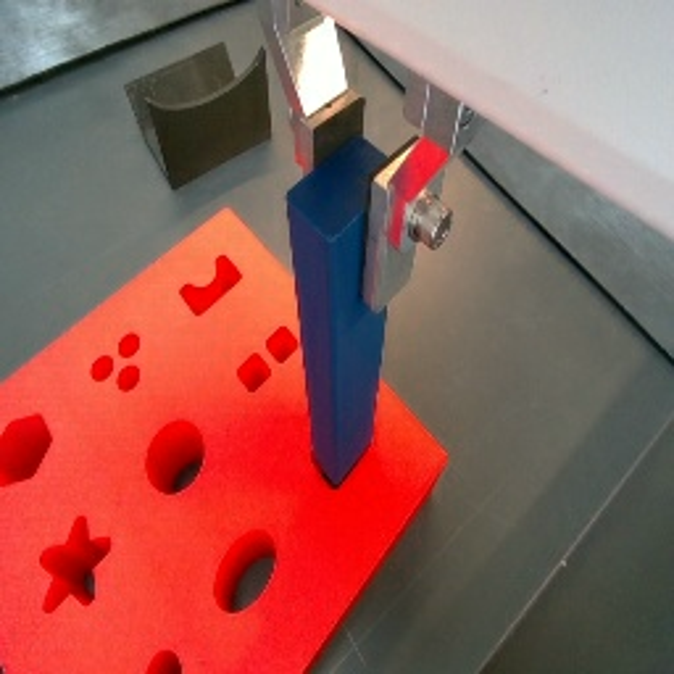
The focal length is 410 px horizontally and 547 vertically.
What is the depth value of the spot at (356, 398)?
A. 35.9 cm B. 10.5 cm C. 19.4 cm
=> C. 19.4 cm
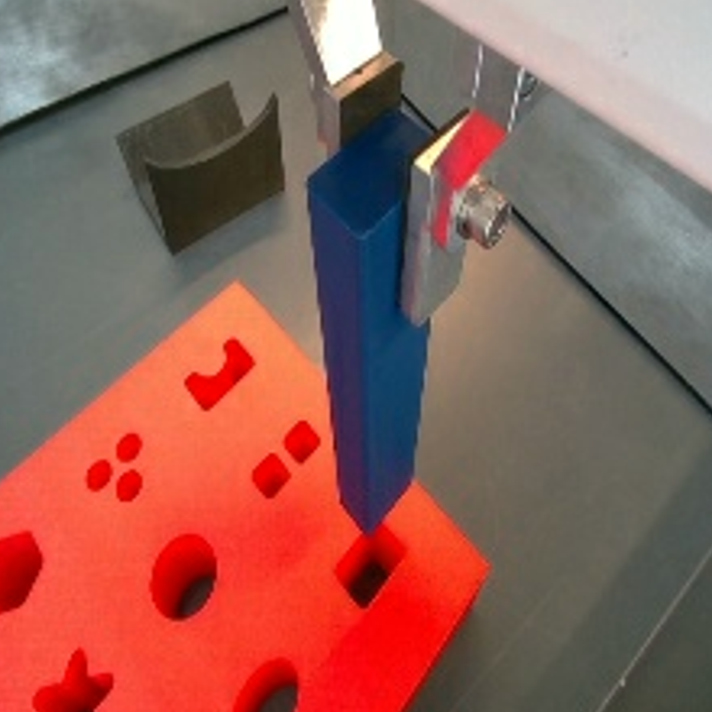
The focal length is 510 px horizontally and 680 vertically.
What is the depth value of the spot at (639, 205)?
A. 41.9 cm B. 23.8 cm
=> A. 41.9 cm
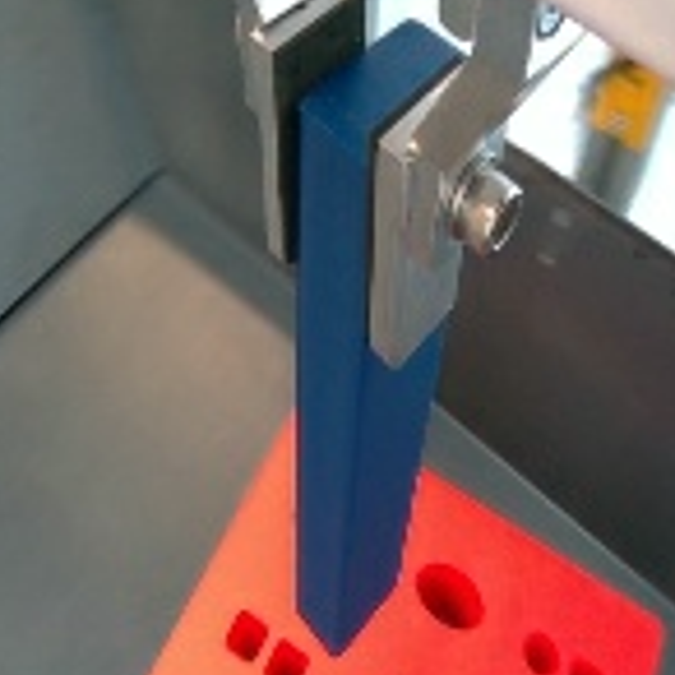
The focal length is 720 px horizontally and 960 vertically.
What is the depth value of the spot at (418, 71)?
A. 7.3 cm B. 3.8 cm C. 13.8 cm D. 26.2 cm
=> C. 13.8 cm
